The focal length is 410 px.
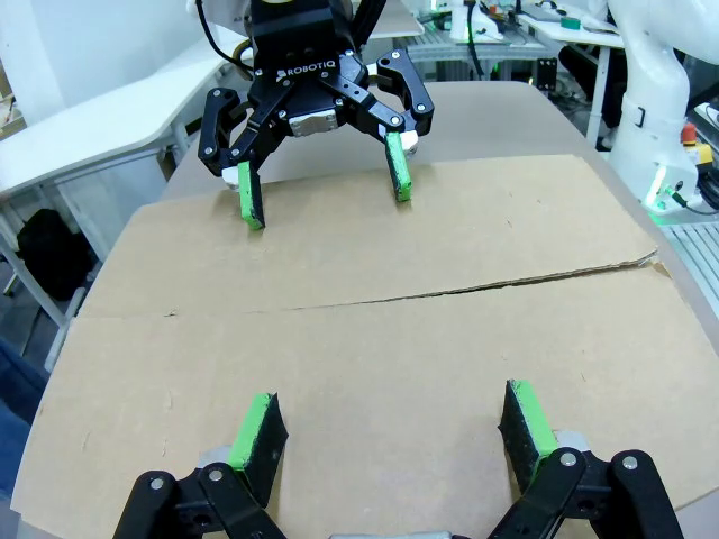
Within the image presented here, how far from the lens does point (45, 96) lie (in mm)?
1224

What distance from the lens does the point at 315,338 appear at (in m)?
0.183

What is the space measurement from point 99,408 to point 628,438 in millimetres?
231

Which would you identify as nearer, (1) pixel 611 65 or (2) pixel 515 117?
(2) pixel 515 117

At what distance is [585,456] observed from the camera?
0.088 metres

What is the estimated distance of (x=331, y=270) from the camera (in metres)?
0.215

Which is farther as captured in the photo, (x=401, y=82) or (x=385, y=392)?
(x=401, y=82)

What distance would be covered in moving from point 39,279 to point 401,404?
210.4cm

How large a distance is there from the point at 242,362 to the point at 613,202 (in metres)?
0.241

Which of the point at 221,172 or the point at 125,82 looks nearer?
the point at 221,172

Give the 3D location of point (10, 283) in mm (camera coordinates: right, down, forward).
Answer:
(-2027, 46, 1748)

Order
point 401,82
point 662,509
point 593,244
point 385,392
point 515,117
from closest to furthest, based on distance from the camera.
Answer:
point 662,509, point 385,392, point 593,244, point 401,82, point 515,117

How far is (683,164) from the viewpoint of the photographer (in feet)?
1.706

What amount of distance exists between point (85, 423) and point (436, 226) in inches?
8.45

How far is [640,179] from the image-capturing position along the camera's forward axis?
0.547 m

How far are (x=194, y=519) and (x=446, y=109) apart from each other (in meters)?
0.613

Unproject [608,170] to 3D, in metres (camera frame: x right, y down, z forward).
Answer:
(0.312, -0.132, 0.435)

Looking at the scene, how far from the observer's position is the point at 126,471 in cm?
13.3

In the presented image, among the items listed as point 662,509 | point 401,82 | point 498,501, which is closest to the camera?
point 662,509

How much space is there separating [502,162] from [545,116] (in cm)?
37.0

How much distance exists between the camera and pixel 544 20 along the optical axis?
146.3 centimetres

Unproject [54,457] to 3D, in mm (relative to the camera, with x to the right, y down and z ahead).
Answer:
(-139, 83, 135)

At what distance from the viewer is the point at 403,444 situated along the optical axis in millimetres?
142
